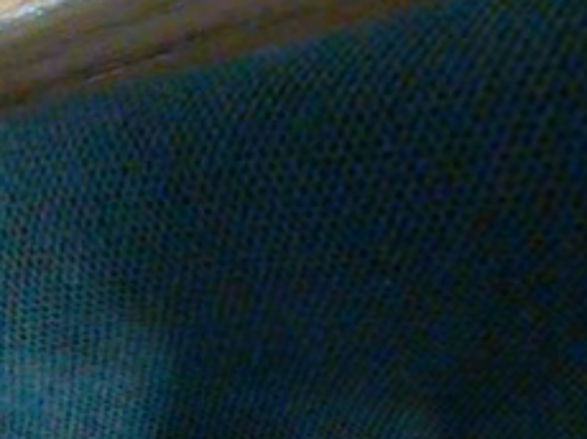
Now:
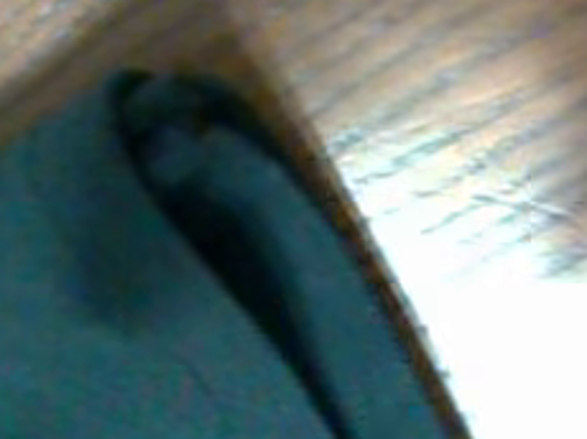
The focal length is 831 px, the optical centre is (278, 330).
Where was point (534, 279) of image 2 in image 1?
out of view
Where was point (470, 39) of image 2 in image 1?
out of view
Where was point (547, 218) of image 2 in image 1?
out of view
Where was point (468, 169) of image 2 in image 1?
out of view
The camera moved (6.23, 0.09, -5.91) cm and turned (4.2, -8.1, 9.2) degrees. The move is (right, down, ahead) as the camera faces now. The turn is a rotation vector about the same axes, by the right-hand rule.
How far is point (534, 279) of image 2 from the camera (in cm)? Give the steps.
Same point in image 1: out of view, so can't triangulate
Depth ≈ 12.1 cm
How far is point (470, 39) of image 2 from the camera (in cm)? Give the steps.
Same point in image 1: out of view, so can't triangulate
Depth ≈ 10.9 cm
